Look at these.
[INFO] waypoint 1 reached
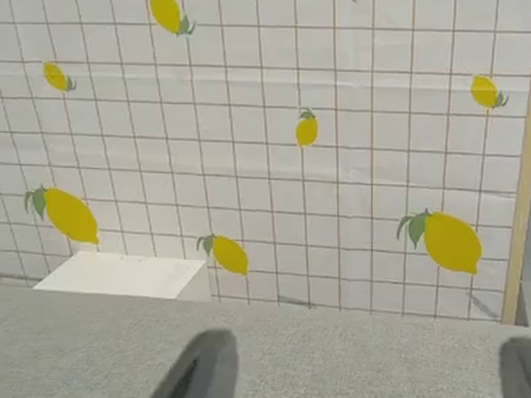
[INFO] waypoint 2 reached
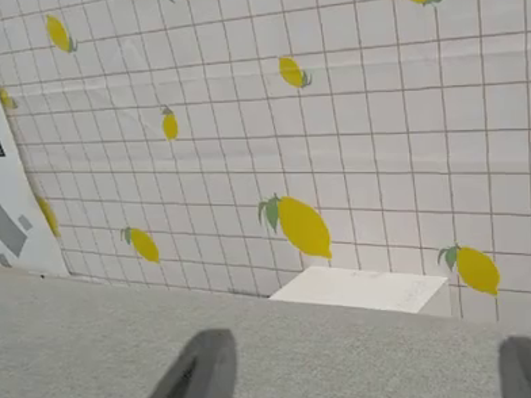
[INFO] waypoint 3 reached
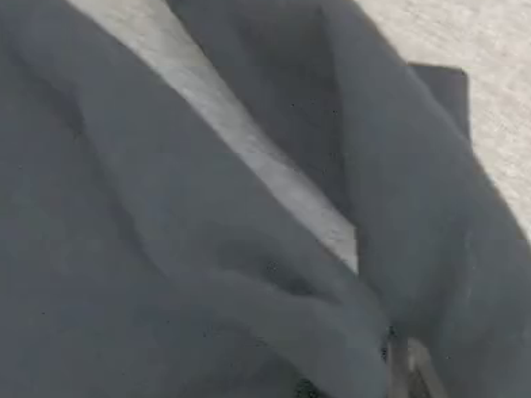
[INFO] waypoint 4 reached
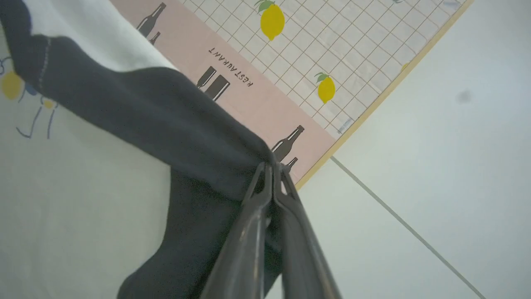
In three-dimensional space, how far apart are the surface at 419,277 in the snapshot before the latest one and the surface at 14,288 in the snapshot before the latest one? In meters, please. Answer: 0.092 meters
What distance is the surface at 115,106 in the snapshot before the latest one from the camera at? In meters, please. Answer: 0.152 meters, roughly.
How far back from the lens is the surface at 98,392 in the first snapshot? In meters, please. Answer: The surface at 98,392 in the first snapshot sits about 0.390 meters away.
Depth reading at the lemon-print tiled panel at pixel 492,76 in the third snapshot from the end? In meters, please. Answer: 0.756 meters or so.
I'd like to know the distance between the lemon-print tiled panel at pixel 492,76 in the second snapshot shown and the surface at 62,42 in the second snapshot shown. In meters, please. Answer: I'd say 0.696 meters.
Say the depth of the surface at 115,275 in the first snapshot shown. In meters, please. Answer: It's about 1.058 meters away.
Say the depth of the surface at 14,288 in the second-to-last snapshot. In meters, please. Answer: That's 0.156 meters.
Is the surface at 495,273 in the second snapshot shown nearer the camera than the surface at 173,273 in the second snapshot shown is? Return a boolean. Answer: True
